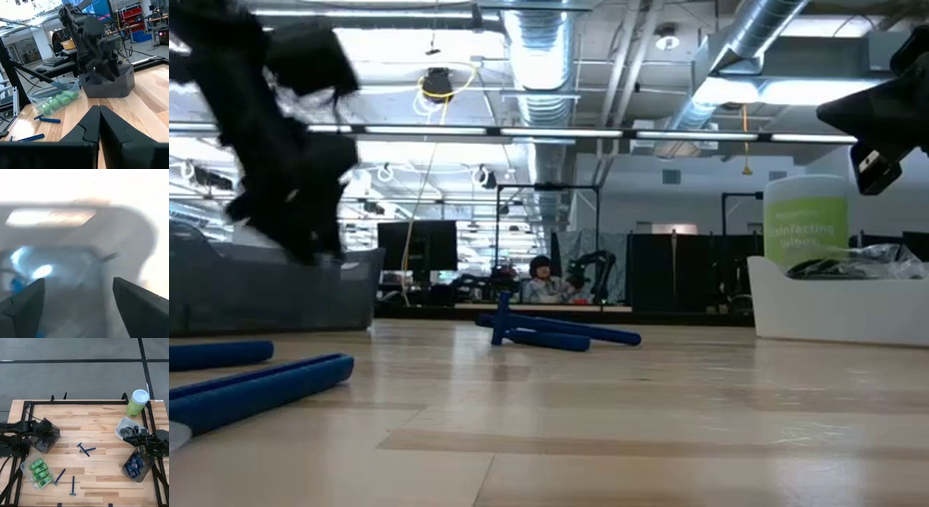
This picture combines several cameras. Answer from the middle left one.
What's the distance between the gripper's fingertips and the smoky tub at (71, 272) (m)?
0.059 m
